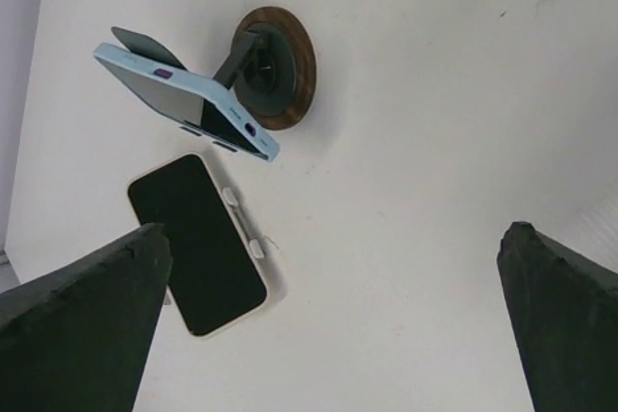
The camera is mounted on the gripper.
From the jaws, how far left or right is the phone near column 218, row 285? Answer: 9.9cm to the left.
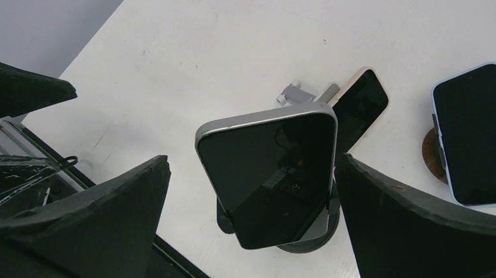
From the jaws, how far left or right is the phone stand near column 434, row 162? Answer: 23.6cm to the right.
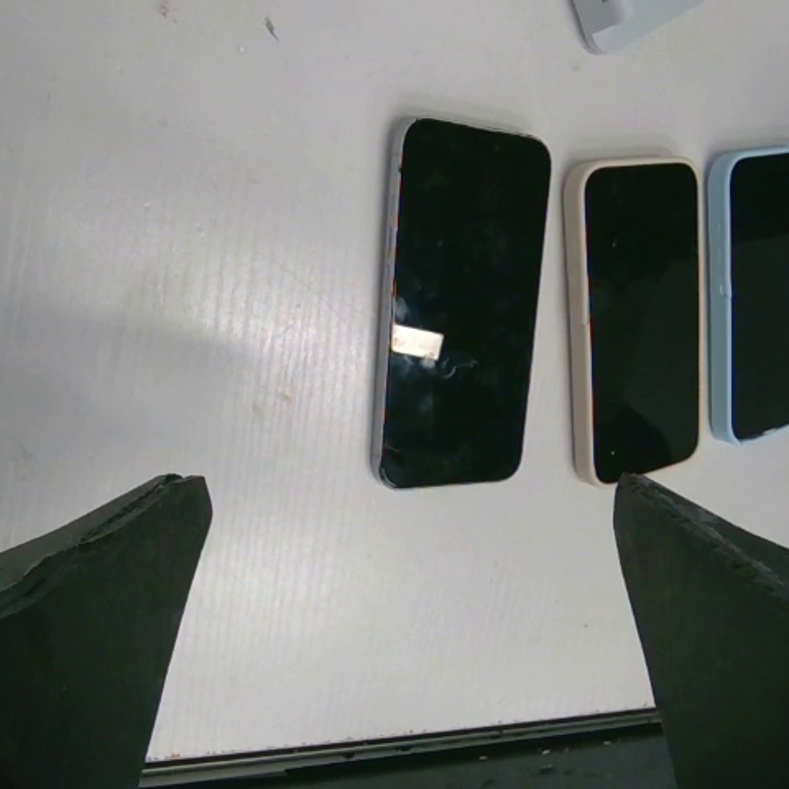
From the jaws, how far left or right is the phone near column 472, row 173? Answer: 2.4cm to the right.
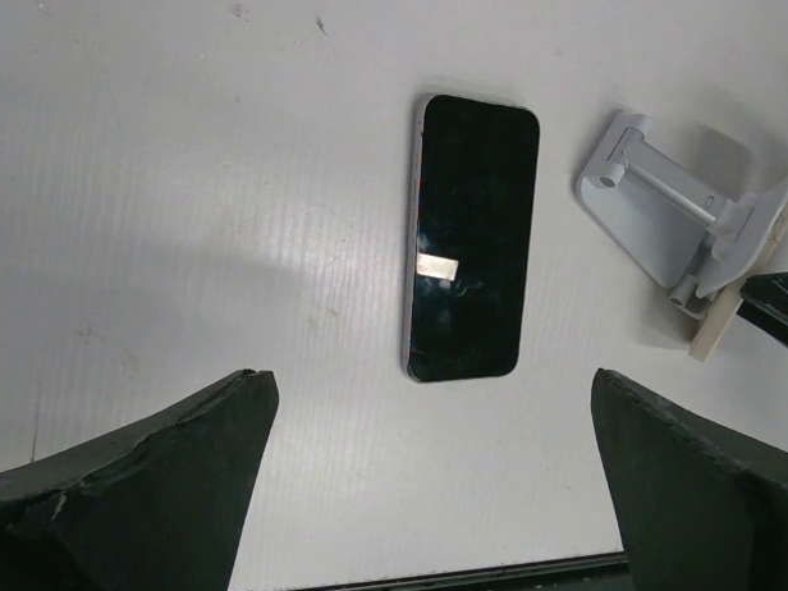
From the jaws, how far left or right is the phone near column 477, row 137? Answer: 2.2cm to the right.
